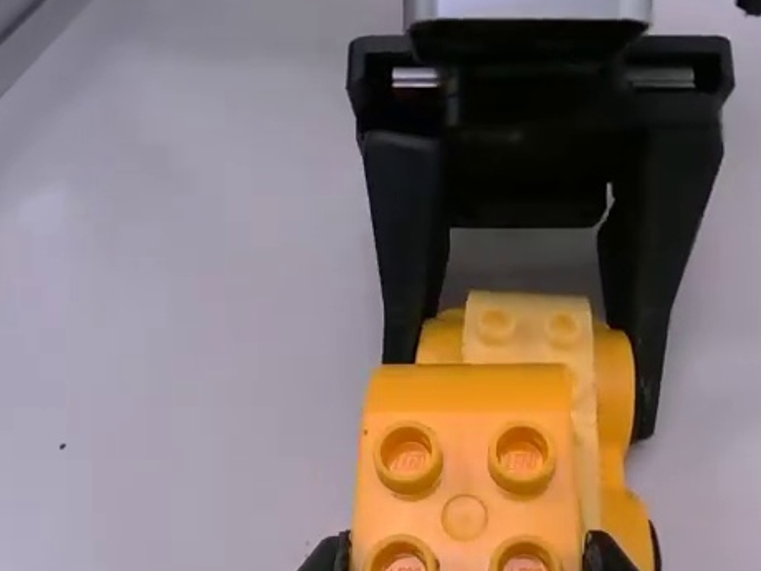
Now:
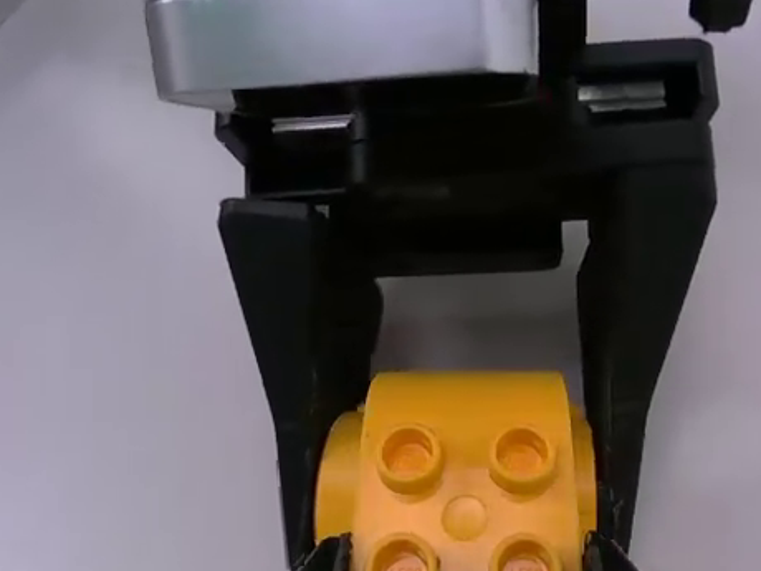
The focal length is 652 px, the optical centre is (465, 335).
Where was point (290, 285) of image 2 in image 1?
[406, 194]
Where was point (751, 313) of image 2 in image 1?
[754, 267]
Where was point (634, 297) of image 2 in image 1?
[673, 220]
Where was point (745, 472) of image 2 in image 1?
[747, 386]
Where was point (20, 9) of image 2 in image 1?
out of view
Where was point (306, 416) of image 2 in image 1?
[413, 304]
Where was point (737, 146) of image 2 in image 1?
[744, 137]
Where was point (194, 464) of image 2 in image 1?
[284, 363]
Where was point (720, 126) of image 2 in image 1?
[731, 120]
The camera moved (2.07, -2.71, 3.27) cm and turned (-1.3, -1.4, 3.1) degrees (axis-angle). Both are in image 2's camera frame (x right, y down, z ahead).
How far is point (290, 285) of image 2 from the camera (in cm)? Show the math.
Same point in image 1: (406, 194)
Lens distortion: small
With the camera's turn undone = (406, 194) rotated by (1.3, 1.4, -3.1) degrees = (414, 182)
Disparity in x = 414 - 290 = 124 px
Pixels from centre = 414 - 465 = -51 px
Depth = (focal length * move right - pixels from centre * move ahead) / disparity = (652 * 2.07 - (-51) * 3.27) / 124 = (1349.64 - (-166.77)) / 124 = 1516.41 / 124 = 12.2 cm
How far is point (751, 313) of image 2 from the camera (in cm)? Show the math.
Same point in image 1: (754, 267)
Lens distortion: small
With the camera's turn undone = (754, 267) rotated by (1.3, 1.4, -3.1) degrees = (770, 235)
Disparity in y = 235 - 313 = -78 px
Pixels from centre = 235 - 335 = -100 px
Depth = (focal length * move down - pixels from centre * move ahead) / disparity = (652 * (-2.71) - (-100) * 3.27) / (-78) = (-1766.92 - (-327)) / (-78) = -1439.92 / (-78) = 18.5 cm
